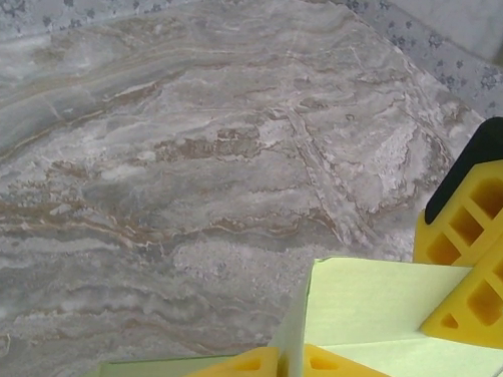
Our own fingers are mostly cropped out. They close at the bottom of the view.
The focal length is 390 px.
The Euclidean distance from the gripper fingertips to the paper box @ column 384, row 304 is 3.5 cm.
